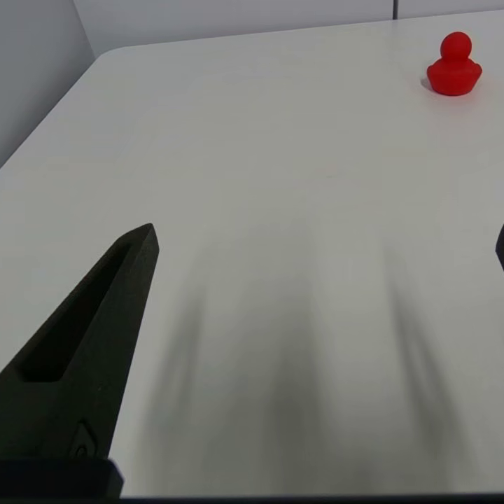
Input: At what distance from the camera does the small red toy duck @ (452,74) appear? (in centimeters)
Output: Looks like 37.8 centimeters.
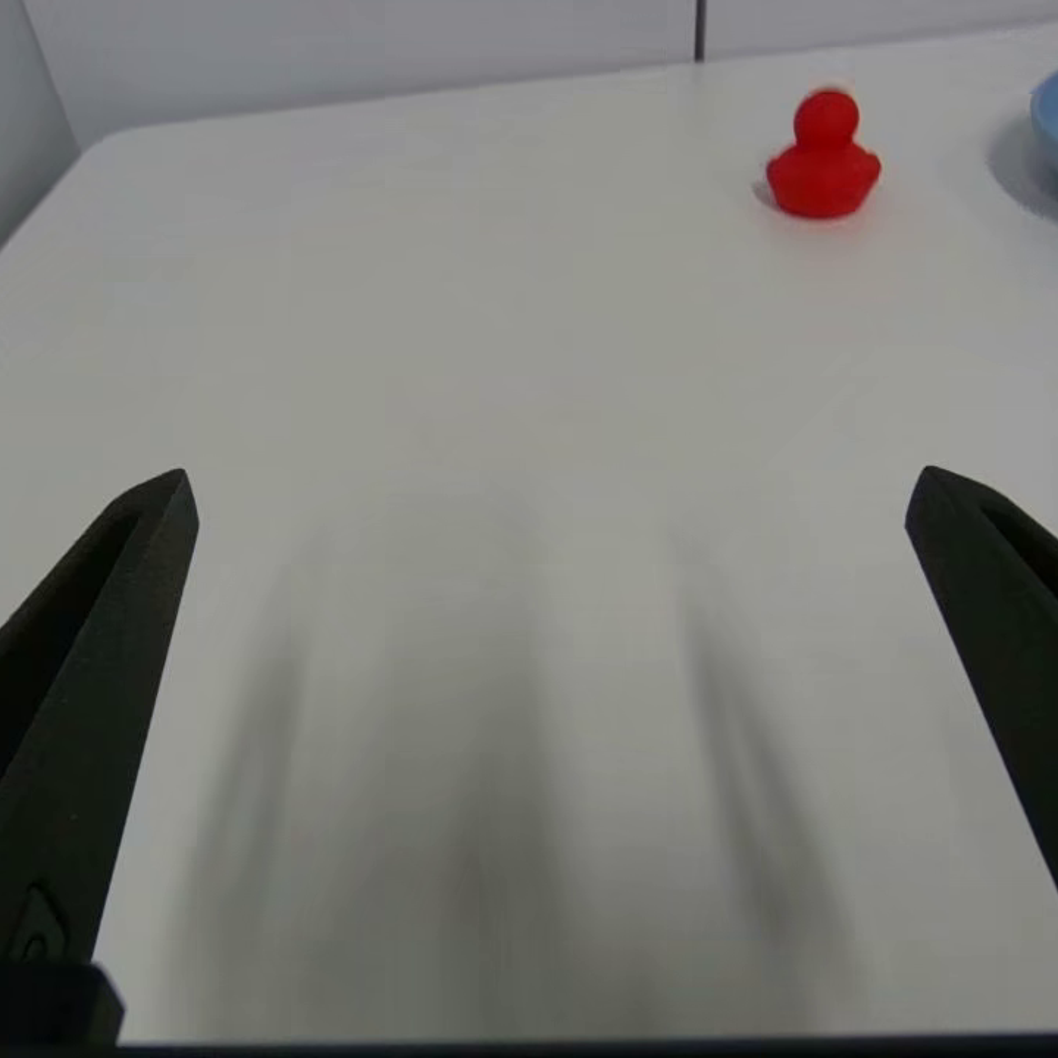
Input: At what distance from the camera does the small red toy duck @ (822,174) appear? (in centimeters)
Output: Looks like 38.1 centimeters.
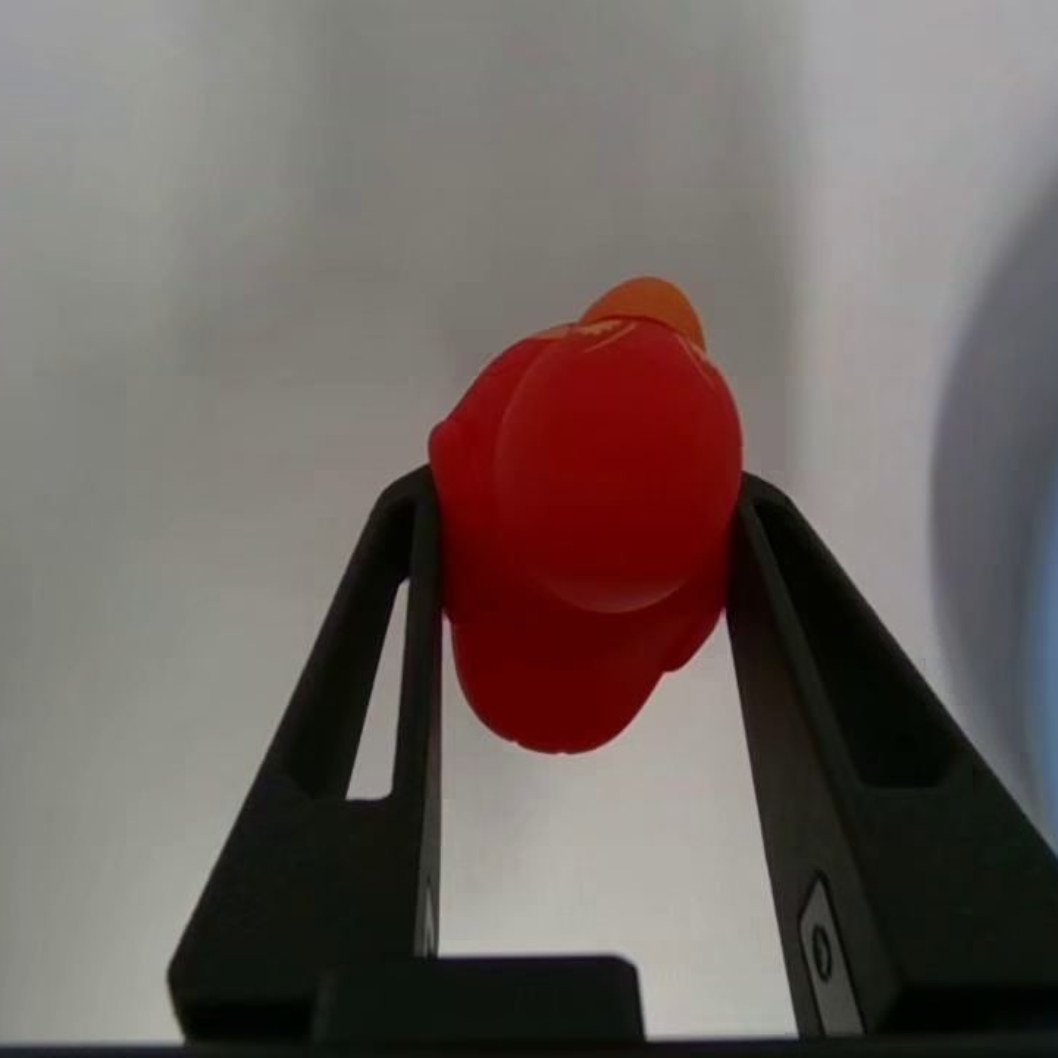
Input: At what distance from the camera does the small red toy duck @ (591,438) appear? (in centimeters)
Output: Looks like 9.9 centimeters.
